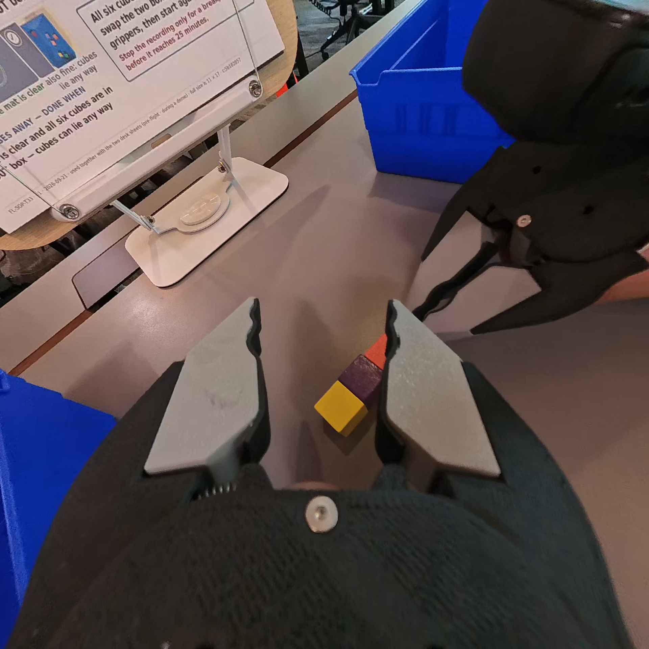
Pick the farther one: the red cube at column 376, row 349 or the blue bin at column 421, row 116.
The blue bin.
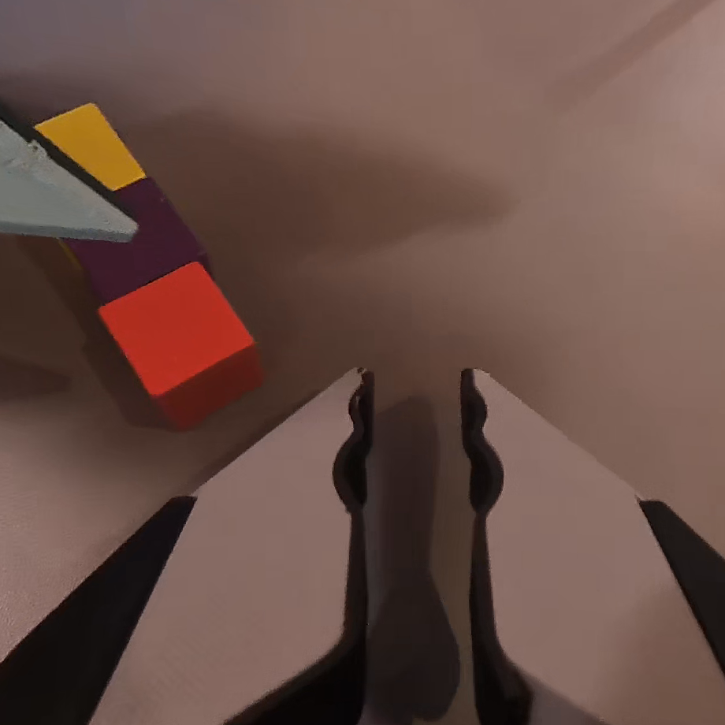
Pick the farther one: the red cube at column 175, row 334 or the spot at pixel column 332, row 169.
The spot at pixel column 332, row 169.
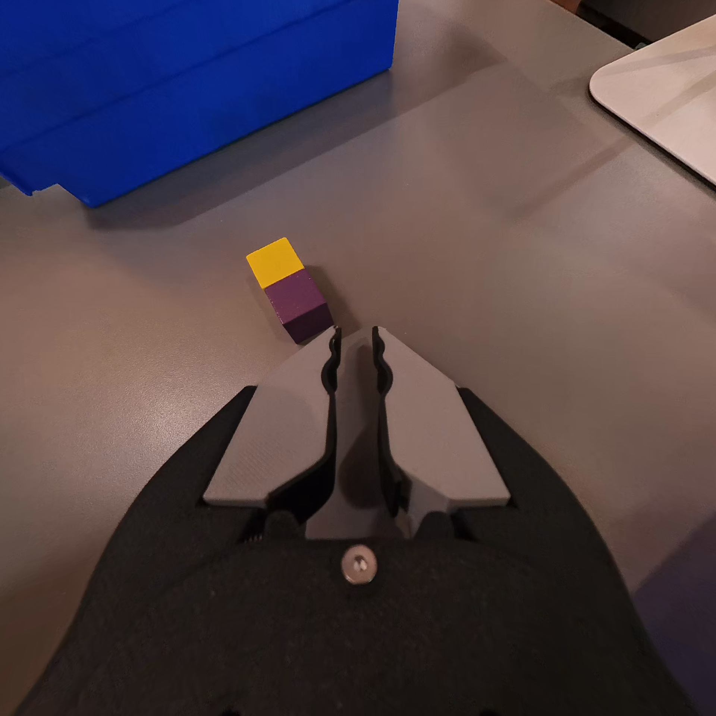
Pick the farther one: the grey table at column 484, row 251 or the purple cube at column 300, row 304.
The grey table.
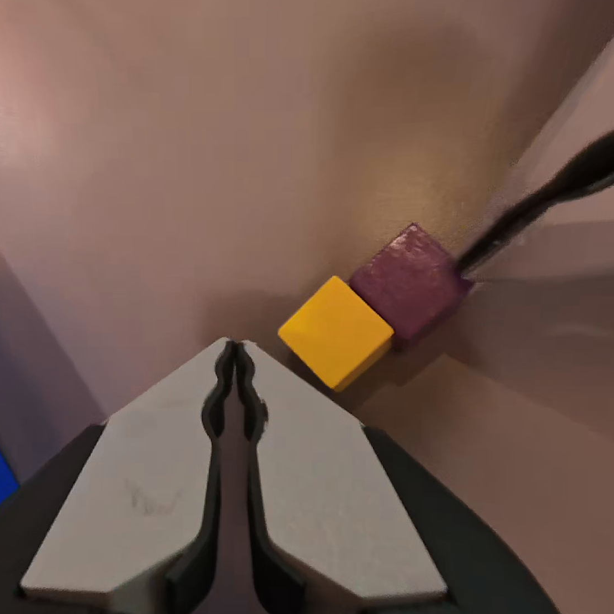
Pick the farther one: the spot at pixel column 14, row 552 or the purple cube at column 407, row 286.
The purple cube at column 407, row 286.
